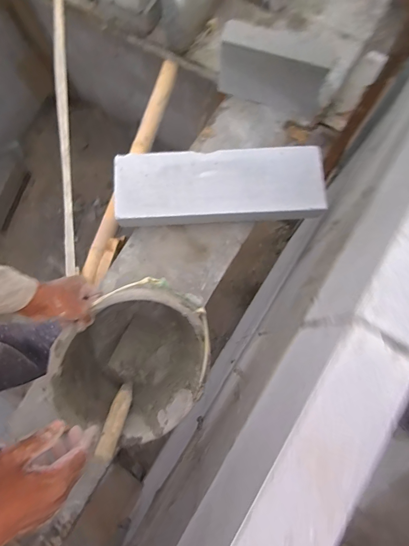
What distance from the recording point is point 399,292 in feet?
1.076

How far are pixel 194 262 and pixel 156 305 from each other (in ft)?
0.996

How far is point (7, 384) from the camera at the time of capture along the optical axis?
0.678 metres

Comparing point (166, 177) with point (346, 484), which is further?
point (166, 177)

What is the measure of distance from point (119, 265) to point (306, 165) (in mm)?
634

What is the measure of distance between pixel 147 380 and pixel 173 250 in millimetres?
419

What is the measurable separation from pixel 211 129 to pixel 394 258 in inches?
36.85

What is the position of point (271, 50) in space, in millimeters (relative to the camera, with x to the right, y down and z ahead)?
(190, -630, 963)

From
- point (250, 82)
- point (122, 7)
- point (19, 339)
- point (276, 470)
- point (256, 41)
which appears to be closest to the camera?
point (276, 470)

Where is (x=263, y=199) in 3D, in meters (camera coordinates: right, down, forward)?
(0.171, -0.214, 0.992)

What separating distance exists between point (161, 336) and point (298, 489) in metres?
0.503

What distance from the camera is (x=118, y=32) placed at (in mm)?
1329

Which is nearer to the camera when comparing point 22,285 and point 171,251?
point 22,285

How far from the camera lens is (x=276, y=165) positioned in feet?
3.351

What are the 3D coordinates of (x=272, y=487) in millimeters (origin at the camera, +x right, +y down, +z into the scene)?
(58, 182, 289)

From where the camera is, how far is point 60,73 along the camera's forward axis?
1.237 m

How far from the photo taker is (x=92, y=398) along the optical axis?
64.7cm

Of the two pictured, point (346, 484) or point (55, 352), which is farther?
point (55, 352)

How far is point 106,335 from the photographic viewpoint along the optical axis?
754 millimetres

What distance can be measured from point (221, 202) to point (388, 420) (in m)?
0.771

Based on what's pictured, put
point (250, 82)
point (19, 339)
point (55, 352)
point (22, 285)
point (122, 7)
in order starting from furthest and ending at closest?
point (122, 7)
point (250, 82)
point (19, 339)
point (55, 352)
point (22, 285)

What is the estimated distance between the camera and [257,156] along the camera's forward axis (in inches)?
40.72

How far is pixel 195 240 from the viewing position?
1.032 m
